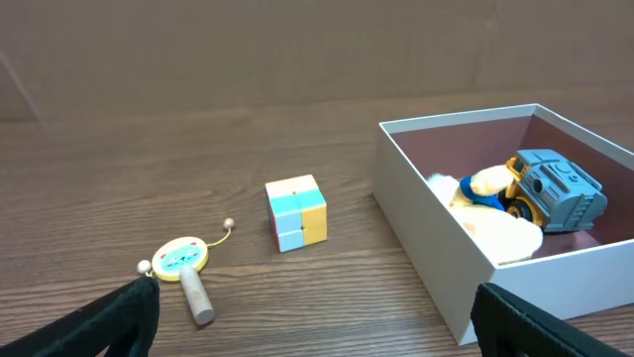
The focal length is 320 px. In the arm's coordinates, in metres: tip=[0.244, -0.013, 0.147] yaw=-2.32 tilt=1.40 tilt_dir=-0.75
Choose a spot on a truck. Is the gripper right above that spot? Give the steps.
Truck: pixel (553, 196)
Spot straight below the gripper: below the image
Gap right in the image ≈ 0.205 m
Gap up in the image ≈ 0.162 m
Image right, in the arm's axes = (cos(yaw), sin(yaw)) = (cos(-2.32), sin(-2.32)) = (-0.681, -0.732)
Image up, in the arm's axes = (-sin(yaw), cos(yaw)) = (0.732, -0.681)
Move = gap right × image right + gap up × image up = 0.205 × (-0.681, -0.732) + 0.162 × (0.732, -0.681) = (-0.021, -0.260) m
Goal = tip + move = (0.244, -0.013) + (-0.021, -0.260) = (0.223, -0.273) m
Distance to move = √((-0.021)² + (-0.260)²) = 0.261 m
Lined up (within 0.02 m)? 0.261 ≥ 0.02, so no
